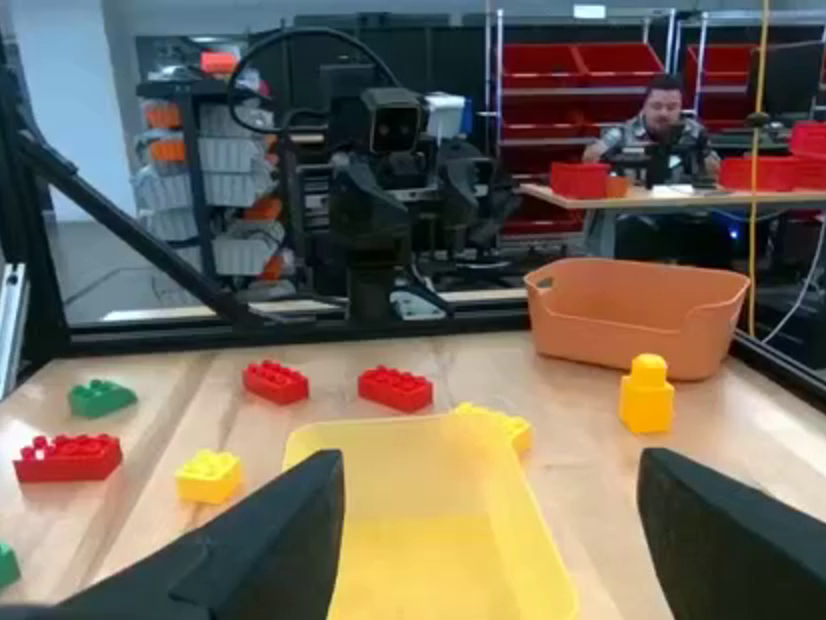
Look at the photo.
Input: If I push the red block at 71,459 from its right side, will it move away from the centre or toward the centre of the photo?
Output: away from the centre
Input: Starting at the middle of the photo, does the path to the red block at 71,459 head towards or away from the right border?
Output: away from
